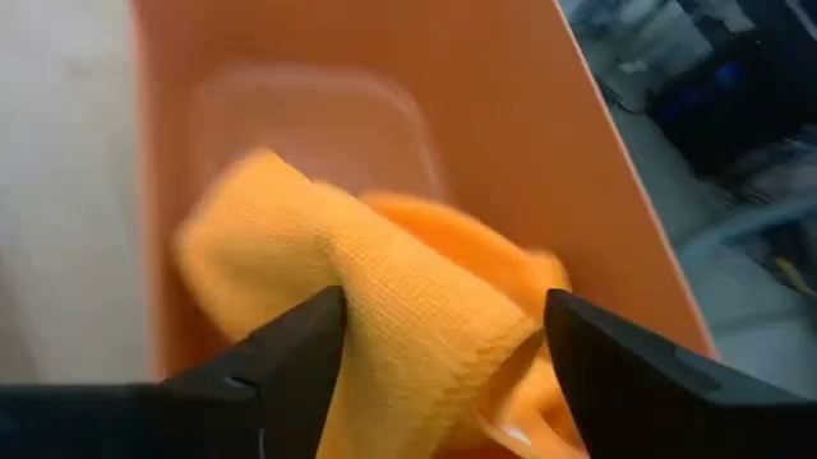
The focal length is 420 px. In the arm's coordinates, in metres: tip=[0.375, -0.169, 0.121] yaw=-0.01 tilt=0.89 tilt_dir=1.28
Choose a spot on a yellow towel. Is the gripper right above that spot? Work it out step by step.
Yellow towel: pixel (278, 237)
Spot straight below the gripper: (453, 302)
Gap right in the picture: about -0.046 m
Gap up in the picture: about 0.021 m
Picture right, in the arm's axes = (cos(yaw), sin(yaw)) = (cos(-0.01), sin(-0.01)) = (1.000, -0.010)
Picture up, in the arm's axes = (-sin(yaw), cos(yaw)) = (0.010, 1.000)
Move = gap right * picture right + gap up * picture up = -0.046 * (1.000, -0.010) + 0.021 * (0.010, 1.000) = (-0.046, 0.021) m
Target = tip + move = (0.375, -0.169) + (-0.046, 0.021) = (0.329, -0.148) m
Length of the move = sqrt((-0.046)^2 + 0.021^2) = 0.051 m
Lined up (within 0.02 m)? 0.051 >= 0.02, so no
